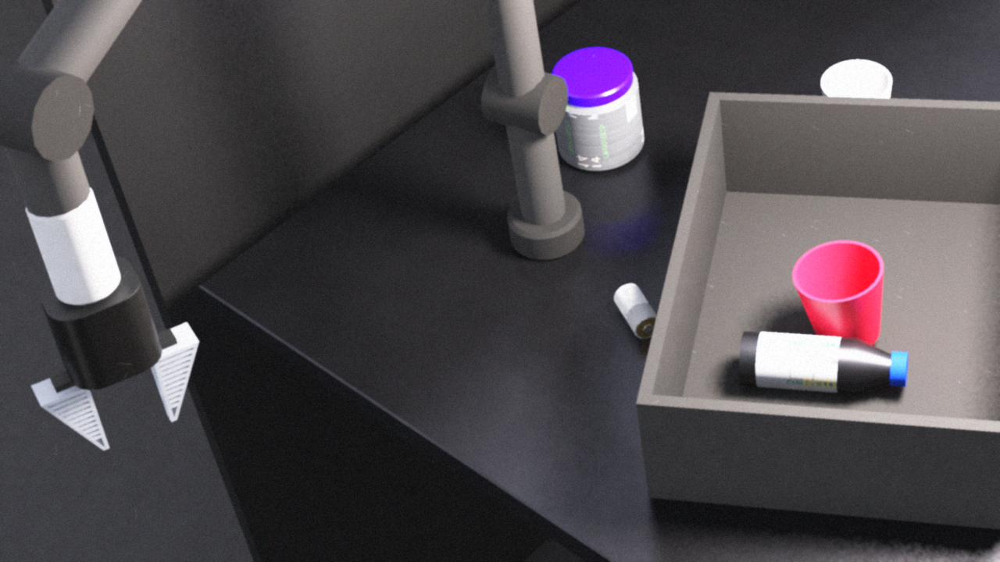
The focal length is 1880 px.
shallower of pixel <14, 452> and the battery at <636, 310> = the battery at <636, 310>
shallower of pixel <884, 33> and the bottle at <817, 363> = the bottle at <817, 363>
depth of pixel <363, 246> = 1.89 m
the cup at <838, 282> distance from viewpoint = 1.69 m
pixel <798, 332> or pixel <369, 428> farther away = pixel <369, 428>
the jar at <599, 110> distance to camera = 1.86 m
